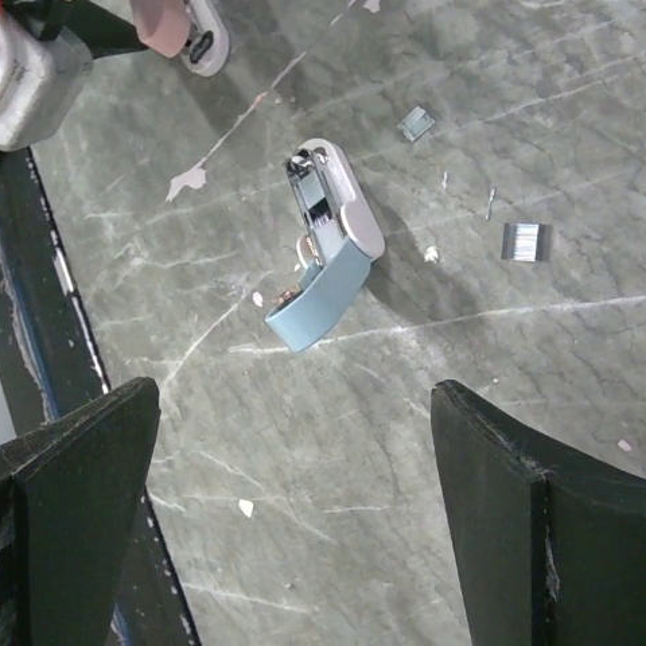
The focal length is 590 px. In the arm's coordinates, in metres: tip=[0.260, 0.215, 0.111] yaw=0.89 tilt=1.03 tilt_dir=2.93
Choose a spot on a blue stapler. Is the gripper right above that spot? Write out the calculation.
Blue stapler: at (342, 241)
Where the gripper would land: (457, 368)
Error right in the image ≈ -0.039 m
Error up in the image ≈ 0.051 m
Image right, in the arm's axes = (cos(yaw), sin(yaw)) = (cos(0.89), sin(0.89)) = (0.629, 0.777)
Image up, in the arm's axes = (-sin(yaw), cos(yaw)) = (-0.777, 0.629)
Move = error right × image right + error up × image up = -0.039 × (0.629, 0.777) + 0.051 × (-0.777, 0.629) = (-0.064, 0.002) m
New position = tip + move = (0.260, 0.215) + (-0.064, 0.002) = (0.196, 0.217) m
Distance to move = √((-0.064)² + 0.002²) = 0.064 m
Lined up (within 0.02 m)? 0.064 ≥ 0.02, so no
